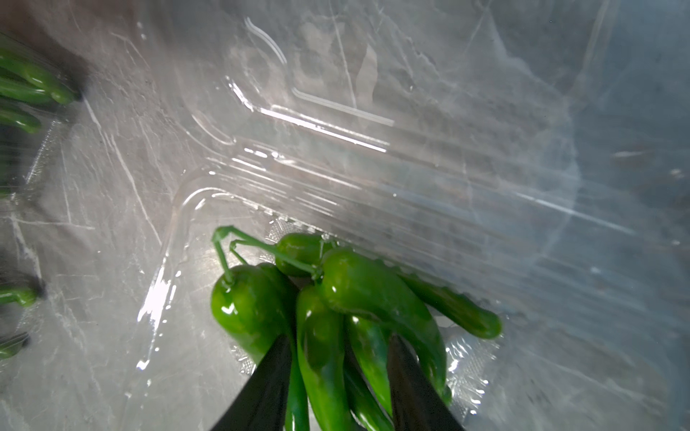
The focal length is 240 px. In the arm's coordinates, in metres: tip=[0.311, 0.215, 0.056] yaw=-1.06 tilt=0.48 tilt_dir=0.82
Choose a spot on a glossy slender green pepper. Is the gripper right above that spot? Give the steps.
Glossy slender green pepper: pixel (320, 322)
Going straight down, the gripper lands at: (341, 340)
Offset right in the picture ≈ -0.008 m
Offset up in the picture ≈ 0.008 m
Picture right, in the arm's axes = (cos(yaw), sin(yaw)) = (cos(-1.06), sin(-1.06)) = (0.489, -0.872)
Picture up, in the arm's axes = (-sin(yaw), cos(yaw)) = (0.872, 0.489)
Move = offset right × picture right + offset up × picture up = -0.008 × (0.489, -0.872) + 0.008 × (0.872, 0.489) = (0.003, 0.011) m
Target = tip + move = (0.311, 0.215) + (0.003, 0.011) = (0.314, 0.226) m
Distance to move = √(0.003² + 0.011²) = 0.011 m
Lined up (within 0.02 m)? 0.011 < 0.02, so yes
